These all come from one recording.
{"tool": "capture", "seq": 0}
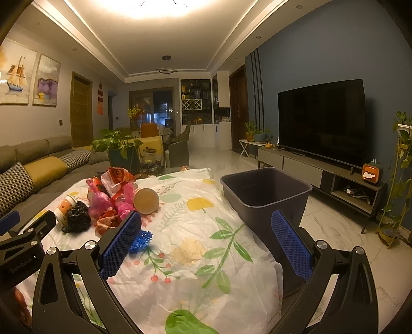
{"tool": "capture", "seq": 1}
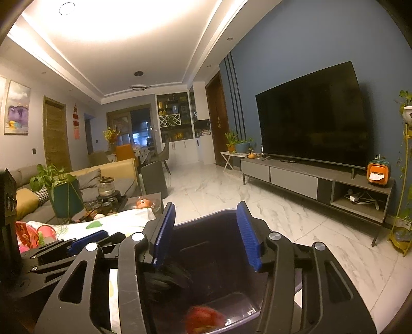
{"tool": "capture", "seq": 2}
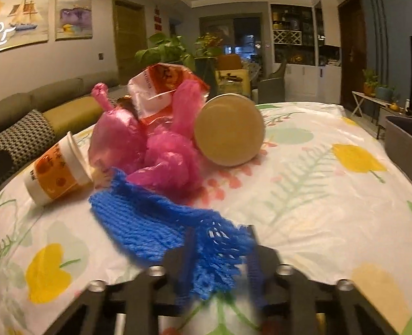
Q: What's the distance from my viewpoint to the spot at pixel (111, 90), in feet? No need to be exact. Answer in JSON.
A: {"value_ft": 7}
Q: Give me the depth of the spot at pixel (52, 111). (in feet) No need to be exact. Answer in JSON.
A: {"value_ft": 4}
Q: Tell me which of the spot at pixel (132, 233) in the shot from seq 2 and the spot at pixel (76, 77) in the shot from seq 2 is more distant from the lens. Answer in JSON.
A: {"value": "spot at pixel (76, 77) in the shot from seq 2"}
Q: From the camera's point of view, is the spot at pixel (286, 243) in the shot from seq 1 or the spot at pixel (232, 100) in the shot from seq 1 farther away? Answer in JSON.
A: {"value": "spot at pixel (232, 100) in the shot from seq 1"}
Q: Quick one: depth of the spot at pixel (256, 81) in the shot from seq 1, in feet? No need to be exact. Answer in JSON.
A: {"value_ft": 7}
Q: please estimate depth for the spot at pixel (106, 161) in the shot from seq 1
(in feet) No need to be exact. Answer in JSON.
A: {"value_ft": 8}
